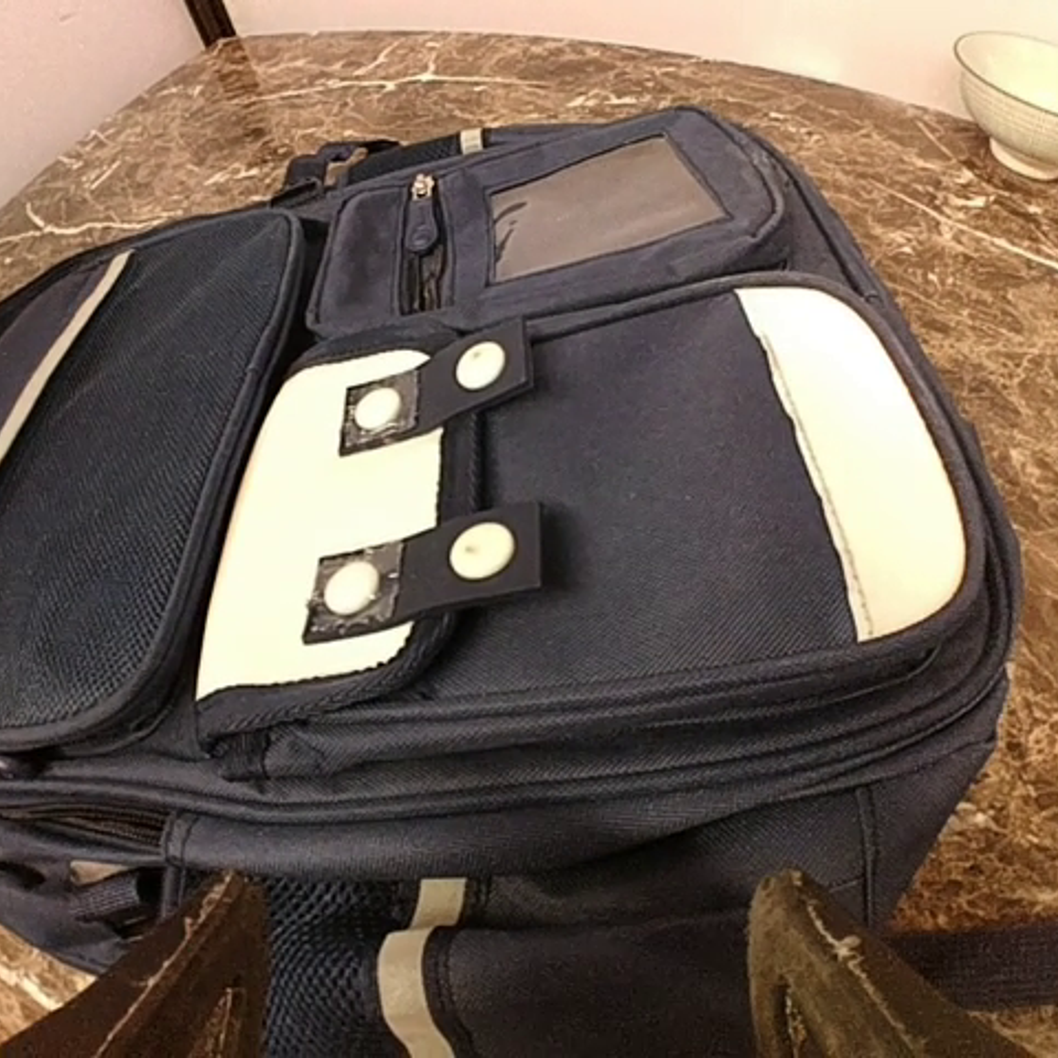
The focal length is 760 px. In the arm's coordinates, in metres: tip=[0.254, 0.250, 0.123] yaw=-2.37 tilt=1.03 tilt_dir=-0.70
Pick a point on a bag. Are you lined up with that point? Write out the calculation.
Bag: pixel (549, 508)
Going straight down, the gripper lands at: (549, 929)
Offset right in the picture: about 0.003 m
Offset up in the picture: about 0.092 m
Picture right, in the arm's axes = (cos(yaw), sin(yaw)) = (cos(-2.37), sin(-2.37)) = (-0.717, -0.697)
Picture up, in the arm's axes = (-sin(yaw), cos(yaw)) = (0.697, -0.717)
Move = offset right * picture right + offset up * picture up = 0.003 * (-0.717, -0.697) + 0.092 * (0.697, -0.717) = (0.062, -0.068) m
Goal = tip + move = (0.254, 0.250) + (0.062, -0.068) = (0.316, 0.182) m
Distance to move = sqrt(0.062^2 + (-0.068)^2) = 0.092 m
Lined up (within 0.02 m)? 0.092 >= 0.02, so no
